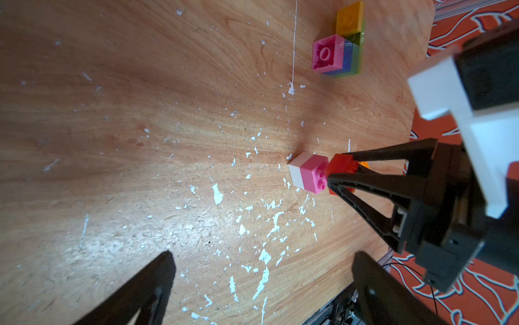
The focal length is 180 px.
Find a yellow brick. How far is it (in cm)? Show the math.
Pixel: (350, 14)
Edge pixels: (337, 17), (362, 20)
Apparent span = sqrt((362 - 337)^2 + (20 - 17)^2) = 25 px
Actual span: about 3.3 cm
Distance = focal length * actual span / apparent span = 180 * 3.3 / 25 = 23.8 cm
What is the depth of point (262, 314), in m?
0.24
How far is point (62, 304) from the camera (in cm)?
11.7
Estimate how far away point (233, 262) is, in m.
0.20
